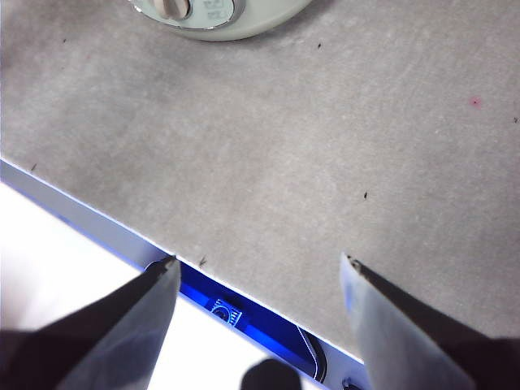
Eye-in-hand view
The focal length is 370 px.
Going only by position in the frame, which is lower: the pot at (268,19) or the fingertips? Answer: the fingertips
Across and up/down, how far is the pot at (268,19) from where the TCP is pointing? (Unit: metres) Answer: right 0.003 m / up 0.101 m
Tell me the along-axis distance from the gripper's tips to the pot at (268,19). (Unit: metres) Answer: ~0.275 m
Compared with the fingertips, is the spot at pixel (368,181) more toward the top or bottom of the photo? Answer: top
